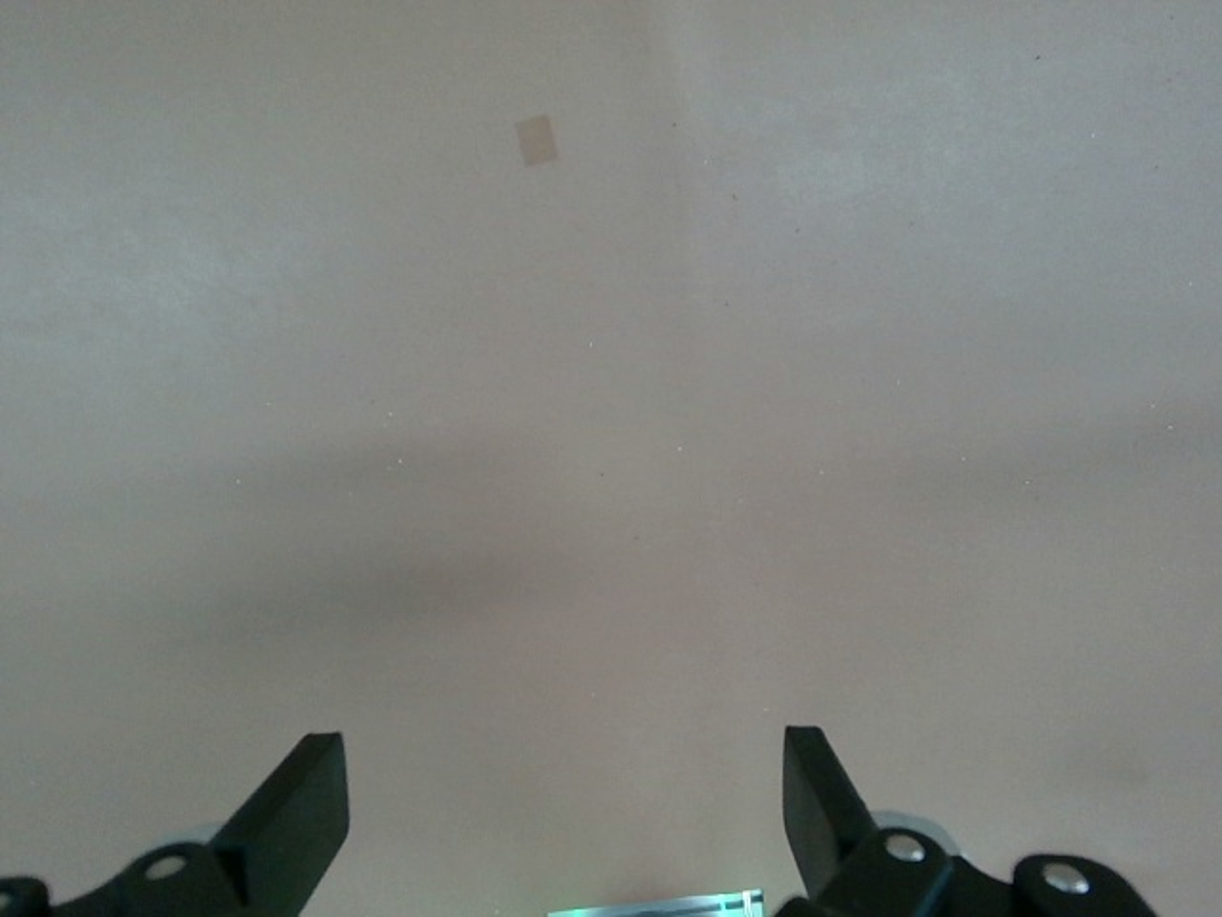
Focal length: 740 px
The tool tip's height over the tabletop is 402 millimetres.
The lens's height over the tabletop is 547 millimetres.
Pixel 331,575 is 0 millimetres above the tabletop.
